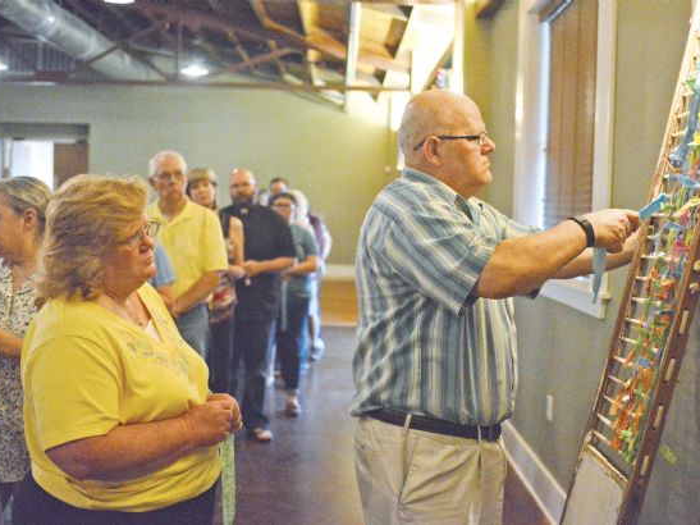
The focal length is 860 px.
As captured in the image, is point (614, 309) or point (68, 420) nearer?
point (68, 420)

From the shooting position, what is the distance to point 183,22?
10991 millimetres

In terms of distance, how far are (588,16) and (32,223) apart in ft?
8.09

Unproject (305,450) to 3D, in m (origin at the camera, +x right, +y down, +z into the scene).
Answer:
(-0.26, 1.11, 5.04)

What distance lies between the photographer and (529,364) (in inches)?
175

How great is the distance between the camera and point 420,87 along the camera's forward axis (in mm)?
9974

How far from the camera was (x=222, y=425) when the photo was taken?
1.77m

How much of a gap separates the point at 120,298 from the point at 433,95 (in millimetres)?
813

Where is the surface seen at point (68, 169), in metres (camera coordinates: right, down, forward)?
(-5.15, -1.70, 15.65)

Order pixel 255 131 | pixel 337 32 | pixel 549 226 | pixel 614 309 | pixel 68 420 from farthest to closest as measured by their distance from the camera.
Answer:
pixel 255 131 → pixel 337 32 → pixel 549 226 → pixel 614 309 → pixel 68 420

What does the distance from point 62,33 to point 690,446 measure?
378 inches

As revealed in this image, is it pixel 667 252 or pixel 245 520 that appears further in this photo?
pixel 245 520

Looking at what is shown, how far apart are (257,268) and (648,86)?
2.88m

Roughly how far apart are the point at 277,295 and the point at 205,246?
125 cm

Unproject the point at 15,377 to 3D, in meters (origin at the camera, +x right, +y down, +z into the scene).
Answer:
(-0.90, 0.31, 2.30)

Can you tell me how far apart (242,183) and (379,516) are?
11.6 ft

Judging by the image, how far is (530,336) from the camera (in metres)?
4.45

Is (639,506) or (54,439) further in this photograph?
(639,506)

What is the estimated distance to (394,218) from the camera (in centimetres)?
182

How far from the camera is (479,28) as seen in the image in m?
5.64

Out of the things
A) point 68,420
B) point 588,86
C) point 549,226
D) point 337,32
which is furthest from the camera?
point 337,32

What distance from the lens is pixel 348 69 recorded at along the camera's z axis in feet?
37.4

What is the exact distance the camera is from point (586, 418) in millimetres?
3341
